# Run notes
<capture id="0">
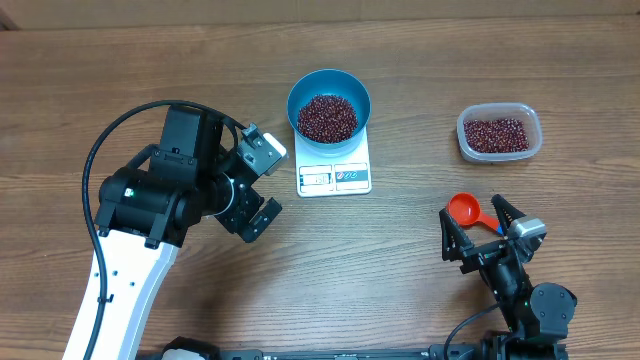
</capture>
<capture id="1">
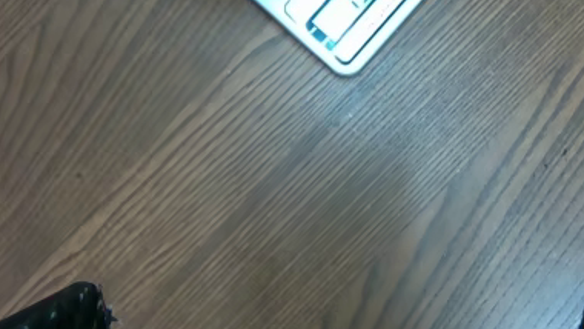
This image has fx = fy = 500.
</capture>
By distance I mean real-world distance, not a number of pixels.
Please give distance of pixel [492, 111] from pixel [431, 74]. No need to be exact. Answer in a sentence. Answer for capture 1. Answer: That's roughly 5 cm.
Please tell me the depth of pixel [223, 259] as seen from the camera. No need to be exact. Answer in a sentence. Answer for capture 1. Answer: I'd say 35 cm.
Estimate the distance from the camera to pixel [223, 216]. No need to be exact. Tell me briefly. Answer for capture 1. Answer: Estimated at 35 cm.
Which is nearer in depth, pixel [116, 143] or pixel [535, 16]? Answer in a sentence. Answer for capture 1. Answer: Pixel [535, 16] is nearer.
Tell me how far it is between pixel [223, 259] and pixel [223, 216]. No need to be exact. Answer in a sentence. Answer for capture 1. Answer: It comes to 3 cm.
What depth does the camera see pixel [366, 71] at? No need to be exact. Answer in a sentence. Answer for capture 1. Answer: I'd say 33 cm.
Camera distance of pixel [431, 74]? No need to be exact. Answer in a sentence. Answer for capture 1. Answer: It's about 32 cm away.
